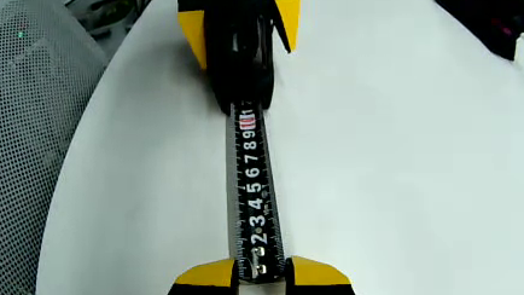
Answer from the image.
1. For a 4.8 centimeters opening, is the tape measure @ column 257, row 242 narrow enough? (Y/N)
Y.
